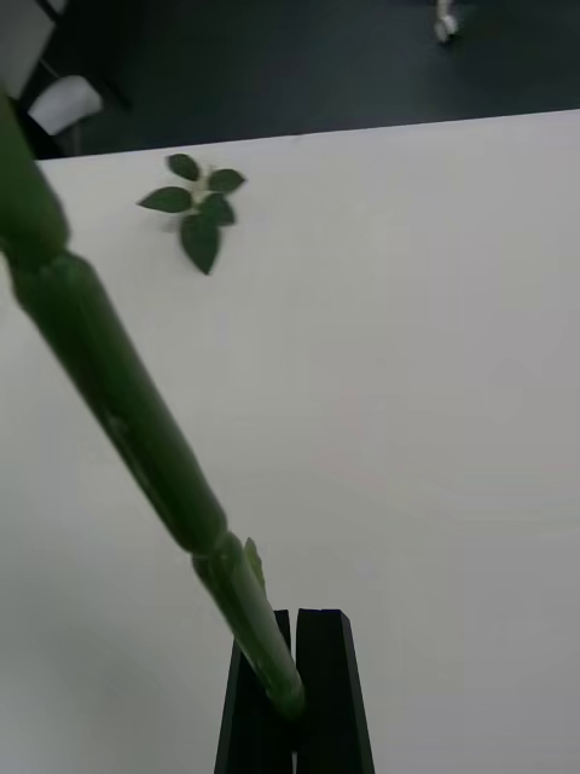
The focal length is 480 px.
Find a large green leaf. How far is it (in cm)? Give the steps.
Location: (202, 240)
Edges: (183, 244), (218, 244)
Span in the image = 218 - 183 = 35 px
True span: about 3.7 cm
Depth = focal length * true span / span in the image = 480 * 3.7 / 35 = 50.7 cm
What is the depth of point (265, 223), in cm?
47.9
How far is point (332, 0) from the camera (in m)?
1.666
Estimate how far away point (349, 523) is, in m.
0.352
